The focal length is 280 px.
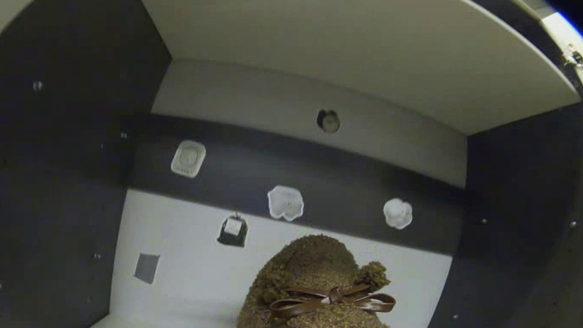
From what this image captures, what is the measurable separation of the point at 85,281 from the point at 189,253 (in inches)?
5.16

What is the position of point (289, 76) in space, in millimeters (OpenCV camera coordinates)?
(2, -136, 359)

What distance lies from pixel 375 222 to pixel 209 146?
0.758ft

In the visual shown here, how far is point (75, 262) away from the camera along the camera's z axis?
189 mm

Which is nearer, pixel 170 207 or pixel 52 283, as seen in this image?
pixel 52 283

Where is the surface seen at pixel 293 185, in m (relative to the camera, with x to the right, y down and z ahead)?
(0.003, 0.029, 0.326)

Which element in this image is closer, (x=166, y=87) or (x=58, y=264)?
(x=58, y=264)

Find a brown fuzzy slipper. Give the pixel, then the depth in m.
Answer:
[325, 312], 0.112 m

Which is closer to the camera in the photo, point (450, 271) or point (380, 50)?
point (380, 50)

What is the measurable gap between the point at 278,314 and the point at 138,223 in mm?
249

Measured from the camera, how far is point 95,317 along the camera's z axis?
0.220 metres

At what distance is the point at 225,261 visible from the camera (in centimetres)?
29.2

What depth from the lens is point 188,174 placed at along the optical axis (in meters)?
0.309

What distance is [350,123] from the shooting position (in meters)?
0.358

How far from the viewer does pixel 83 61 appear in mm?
161

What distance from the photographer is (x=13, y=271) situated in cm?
10.2

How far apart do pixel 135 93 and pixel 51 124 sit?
13.7cm

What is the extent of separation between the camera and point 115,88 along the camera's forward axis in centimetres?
22.4
